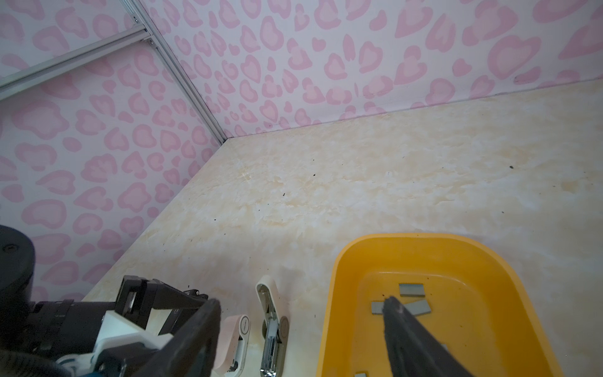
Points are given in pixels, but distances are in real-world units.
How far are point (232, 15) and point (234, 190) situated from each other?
1.455 ft

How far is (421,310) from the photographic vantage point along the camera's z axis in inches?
9.26

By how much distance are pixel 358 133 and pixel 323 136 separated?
0.323ft

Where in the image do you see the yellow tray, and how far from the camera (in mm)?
(424, 241), 234 mm

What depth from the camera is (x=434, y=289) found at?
24.7 cm

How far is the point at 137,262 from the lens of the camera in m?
0.524

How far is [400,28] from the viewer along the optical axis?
1.480 feet

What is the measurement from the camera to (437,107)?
47.9 cm

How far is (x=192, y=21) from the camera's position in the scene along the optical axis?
624 mm

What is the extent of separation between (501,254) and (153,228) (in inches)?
29.54

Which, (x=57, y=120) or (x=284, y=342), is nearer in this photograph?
(x=284, y=342)

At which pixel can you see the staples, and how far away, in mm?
[411,290], 256 mm

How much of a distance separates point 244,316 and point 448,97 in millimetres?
606

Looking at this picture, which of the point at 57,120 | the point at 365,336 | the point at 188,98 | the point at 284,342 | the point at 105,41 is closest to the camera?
the point at 365,336

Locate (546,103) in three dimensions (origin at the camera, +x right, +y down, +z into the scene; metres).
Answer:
(0.437, -0.141, 0.372)

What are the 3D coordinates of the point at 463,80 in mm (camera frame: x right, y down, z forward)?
(363, -226, 468)

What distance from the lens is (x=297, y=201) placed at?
450 millimetres

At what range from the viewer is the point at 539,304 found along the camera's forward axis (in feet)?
0.688
